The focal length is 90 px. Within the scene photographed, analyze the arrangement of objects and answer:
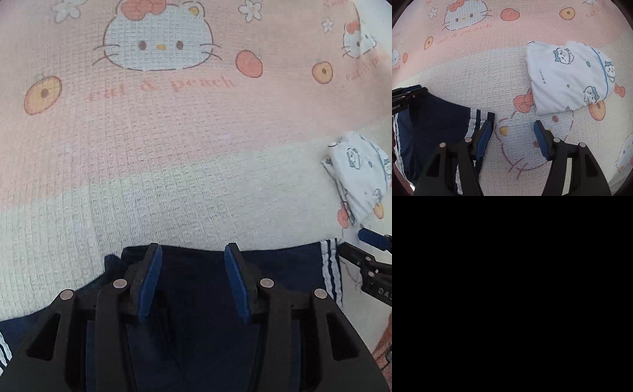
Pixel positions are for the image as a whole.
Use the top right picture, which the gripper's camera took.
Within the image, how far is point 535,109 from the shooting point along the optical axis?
13.5 cm

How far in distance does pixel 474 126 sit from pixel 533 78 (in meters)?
0.112

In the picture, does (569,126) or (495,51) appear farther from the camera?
(495,51)

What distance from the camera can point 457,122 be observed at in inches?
5.02

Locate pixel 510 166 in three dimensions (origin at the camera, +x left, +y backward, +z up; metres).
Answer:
(0.000, -0.109, -0.095)

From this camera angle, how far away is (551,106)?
12.3cm

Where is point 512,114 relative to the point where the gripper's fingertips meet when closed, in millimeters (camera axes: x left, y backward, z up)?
(-2, -5, 15)

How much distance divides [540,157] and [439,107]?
0.190 metres

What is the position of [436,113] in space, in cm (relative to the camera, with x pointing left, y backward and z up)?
(13.5, -12.9, -2.4)

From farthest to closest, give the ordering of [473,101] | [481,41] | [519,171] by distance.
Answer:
[481,41] > [473,101] > [519,171]

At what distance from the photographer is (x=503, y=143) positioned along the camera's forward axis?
12.1 centimetres

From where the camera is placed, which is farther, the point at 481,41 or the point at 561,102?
the point at 481,41

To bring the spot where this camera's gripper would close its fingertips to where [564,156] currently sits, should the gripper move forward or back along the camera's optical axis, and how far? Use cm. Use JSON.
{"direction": "back", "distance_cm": 7.6}

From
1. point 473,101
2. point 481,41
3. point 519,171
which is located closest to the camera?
point 519,171

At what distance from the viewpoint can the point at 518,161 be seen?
0.111 m

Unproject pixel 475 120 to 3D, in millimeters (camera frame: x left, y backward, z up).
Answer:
(52, -129, -29)

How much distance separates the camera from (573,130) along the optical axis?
120 millimetres

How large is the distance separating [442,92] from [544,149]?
0.666 feet

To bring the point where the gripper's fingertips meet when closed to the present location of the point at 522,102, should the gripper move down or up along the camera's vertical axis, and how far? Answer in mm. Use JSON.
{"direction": "up", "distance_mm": 33}

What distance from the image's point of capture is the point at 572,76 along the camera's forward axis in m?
0.125

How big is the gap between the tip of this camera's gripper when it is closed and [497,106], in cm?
3.6

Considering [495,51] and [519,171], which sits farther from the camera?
[495,51]

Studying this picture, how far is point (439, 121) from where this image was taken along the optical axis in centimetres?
12.6

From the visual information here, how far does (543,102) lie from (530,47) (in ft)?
0.327

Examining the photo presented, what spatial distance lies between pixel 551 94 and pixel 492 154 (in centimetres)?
12.0

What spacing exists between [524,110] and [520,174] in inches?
3.91

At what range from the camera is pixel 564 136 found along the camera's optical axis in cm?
11.9
